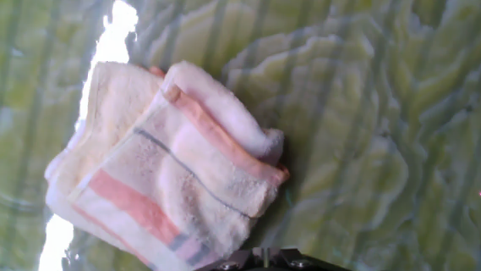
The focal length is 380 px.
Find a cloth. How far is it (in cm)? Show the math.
Location: (172, 195)
Edges: (88, 117), (257, 219)
Span in the image = √((257 - 88)² + (219 - 117)²) = 197 px
True span ≈ 17.7 cm
Distance = focal length · true span / span in the image = 380 · 17.7 / 197 = 34.1 cm
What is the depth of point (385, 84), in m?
0.37
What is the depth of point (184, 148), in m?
0.35
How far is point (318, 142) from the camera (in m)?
0.38
